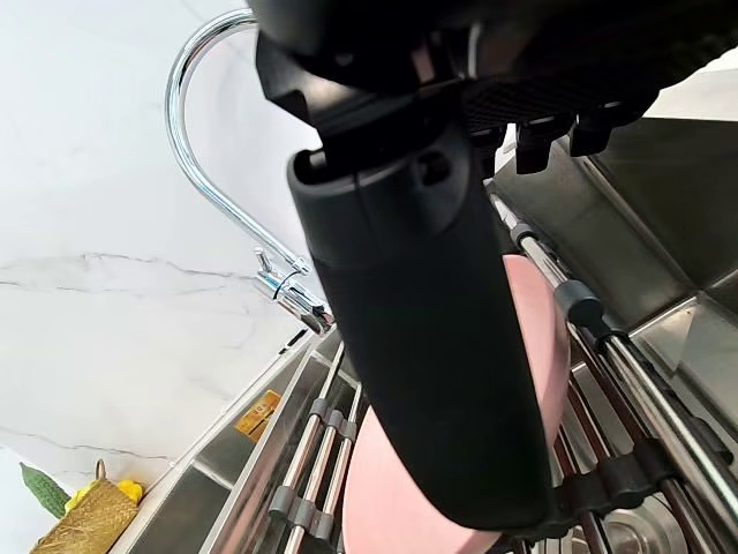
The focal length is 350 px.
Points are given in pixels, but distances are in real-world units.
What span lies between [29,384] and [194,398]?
257 millimetres

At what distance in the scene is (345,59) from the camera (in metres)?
0.043

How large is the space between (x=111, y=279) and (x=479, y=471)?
0.579m

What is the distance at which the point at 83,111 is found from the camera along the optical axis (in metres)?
0.414

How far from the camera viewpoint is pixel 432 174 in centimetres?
4.6

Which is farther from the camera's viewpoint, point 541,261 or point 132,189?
point 132,189

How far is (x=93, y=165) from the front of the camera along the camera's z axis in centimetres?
43.5

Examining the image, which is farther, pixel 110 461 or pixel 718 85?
pixel 110 461

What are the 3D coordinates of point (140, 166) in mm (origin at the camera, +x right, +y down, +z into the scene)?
(-301, -144, 438)

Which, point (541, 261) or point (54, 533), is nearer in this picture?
point (541, 261)

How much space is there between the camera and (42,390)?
0.542 meters

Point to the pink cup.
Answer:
[543, 335]

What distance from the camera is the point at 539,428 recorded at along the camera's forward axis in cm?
6.5

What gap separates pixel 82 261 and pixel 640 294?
72.1 cm

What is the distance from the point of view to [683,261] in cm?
37.6

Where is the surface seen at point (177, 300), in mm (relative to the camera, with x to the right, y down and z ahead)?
(-291, 29, 503)

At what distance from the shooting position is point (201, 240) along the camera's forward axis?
47.3 centimetres

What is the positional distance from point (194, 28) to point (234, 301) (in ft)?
1.106
